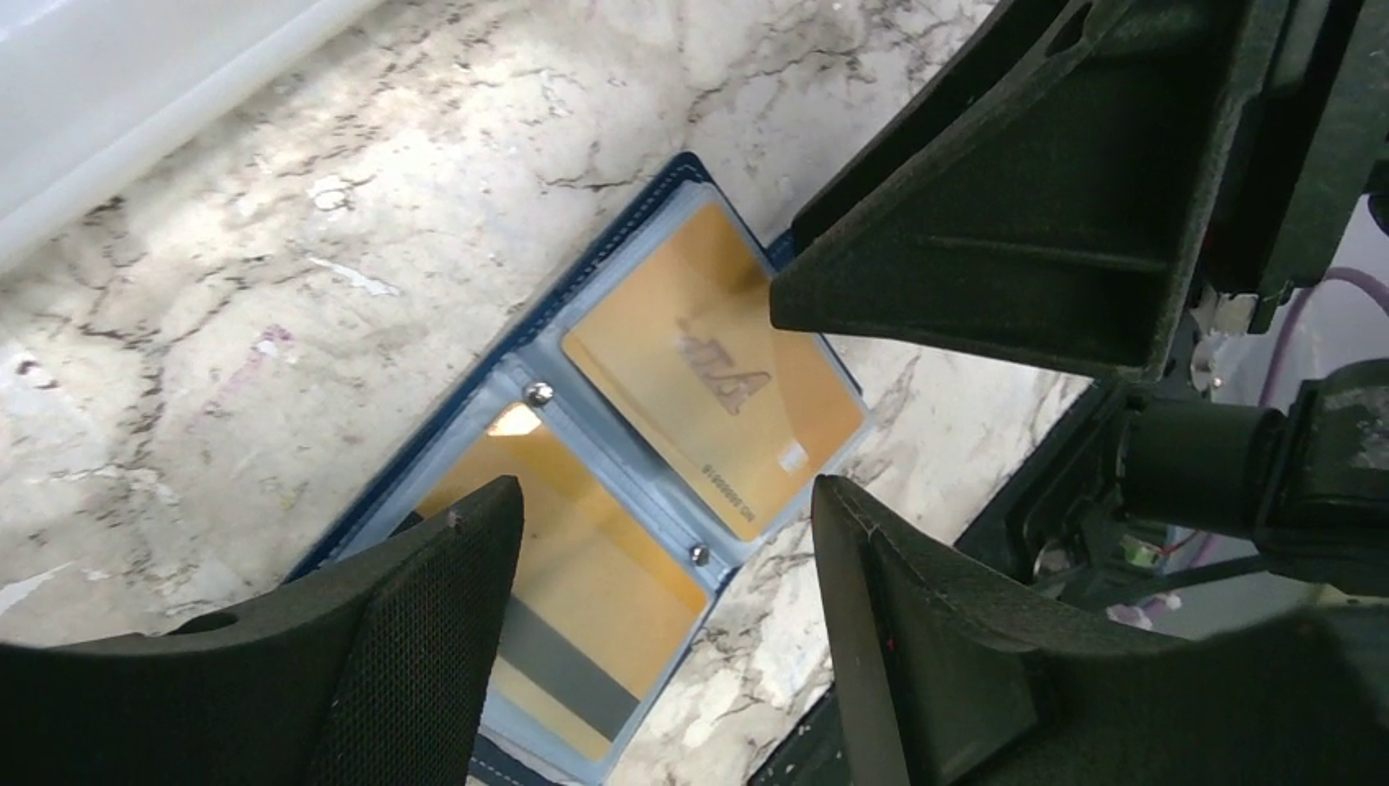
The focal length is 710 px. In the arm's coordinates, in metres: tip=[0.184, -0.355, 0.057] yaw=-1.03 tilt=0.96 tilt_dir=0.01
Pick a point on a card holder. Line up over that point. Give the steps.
Card holder: at (662, 413)
Where the gripper would land: (581, 464)
Offset right in the picture ≈ 0.023 m
Offset up in the picture ≈ 0.012 m
Picture right, in the arm's axes = (cos(yaw), sin(yaw)) = (cos(-1.03), sin(-1.03)) = (0.515, -0.857)
Picture up, in the arm's axes = (-sin(yaw), cos(yaw)) = (0.857, 0.515)
Move = offset right * picture right + offset up * picture up = 0.023 * (0.515, -0.857) + 0.012 * (0.857, 0.515) = (0.022, -0.014) m
New position = tip + move = (0.184, -0.355) + (0.022, -0.014) = (0.206, -0.369) m
Length of the move = sqrt(0.022^2 + (-0.014)^2) = 0.026 m
Lined up to begin with (within 0.02 m)? 0.026 >= 0.02, so no
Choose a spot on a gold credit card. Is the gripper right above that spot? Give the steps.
Gold credit card: at (731, 392)
Where the gripper would land: (581, 464)
Offset right in the picture ≈ 0.048 m
Offset up in the picture ≈ 0.016 m
Picture right, in the arm's axes = (cos(yaw), sin(yaw)) = (cos(-1.03), sin(-1.03)) = (0.515, -0.857)
Picture up, in the arm's axes = (-sin(yaw), cos(yaw)) = (0.857, 0.515)
Move = offset right * picture right + offset up * picture up = 0.048 * (0.515, -0.857) + 0.016 * (0.857, 0.515) = (0.038, -0.033) m
New position = tip + move = (0.184, -0.355) + (0.038, -0.033) = (0.222, -0.388) m
Length of the move = sqrt(0.038^2 + (-0.033)^2) = 0.050 m
Lined up (within 0.02 m)? 0.050 >= 0.02, so no
